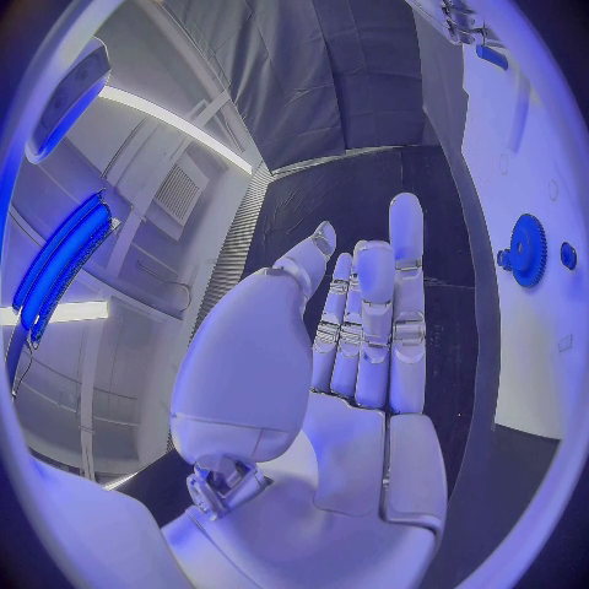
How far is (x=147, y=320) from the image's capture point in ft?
3.608

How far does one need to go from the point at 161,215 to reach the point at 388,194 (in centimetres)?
178.7

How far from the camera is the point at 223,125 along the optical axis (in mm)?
1538

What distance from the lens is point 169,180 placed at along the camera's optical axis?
44.69 inches

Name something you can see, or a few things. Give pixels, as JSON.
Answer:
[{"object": "board", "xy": [540, 161]}, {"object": "gear", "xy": [529, 249]}]

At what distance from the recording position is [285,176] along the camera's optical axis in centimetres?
117.5

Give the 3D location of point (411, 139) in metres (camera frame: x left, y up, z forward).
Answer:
(-0.717, 0.786, 0.718)

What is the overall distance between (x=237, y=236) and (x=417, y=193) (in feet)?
3.920

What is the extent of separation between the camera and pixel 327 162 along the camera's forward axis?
1011 millimetres

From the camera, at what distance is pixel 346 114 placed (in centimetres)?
76.4

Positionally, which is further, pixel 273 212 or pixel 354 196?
pixel 273 212

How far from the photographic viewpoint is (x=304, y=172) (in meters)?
1.078

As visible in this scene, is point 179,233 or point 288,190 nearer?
point 288,190

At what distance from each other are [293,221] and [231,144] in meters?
1.627

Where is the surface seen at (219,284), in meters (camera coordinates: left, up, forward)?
(0.558, 0.068, 1.113)

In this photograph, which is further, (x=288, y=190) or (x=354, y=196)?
(x=288, y=190)

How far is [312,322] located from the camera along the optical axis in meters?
0.722

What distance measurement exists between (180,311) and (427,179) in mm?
1858
